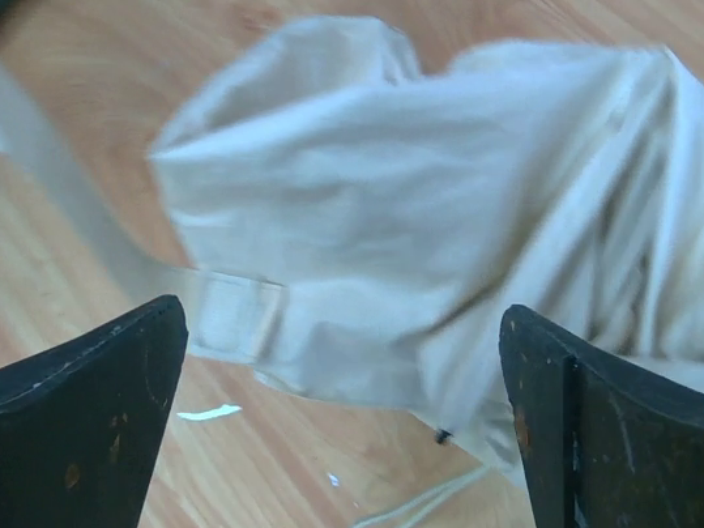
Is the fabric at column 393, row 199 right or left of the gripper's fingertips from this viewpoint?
right
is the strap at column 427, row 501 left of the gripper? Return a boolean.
False
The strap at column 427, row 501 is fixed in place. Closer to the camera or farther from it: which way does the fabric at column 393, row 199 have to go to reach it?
farther
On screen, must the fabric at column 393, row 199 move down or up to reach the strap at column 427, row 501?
down
